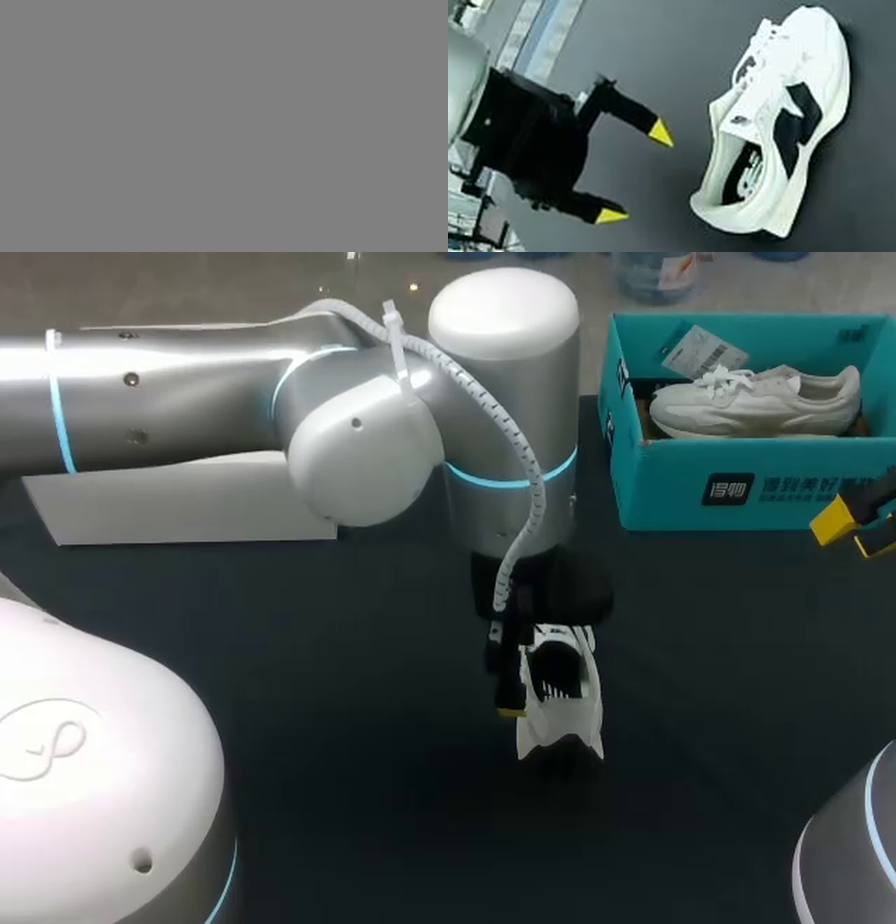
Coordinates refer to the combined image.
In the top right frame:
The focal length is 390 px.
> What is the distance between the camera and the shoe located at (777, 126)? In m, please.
The depth is 0.402 m.
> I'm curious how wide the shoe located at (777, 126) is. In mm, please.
Close to 127 mm.
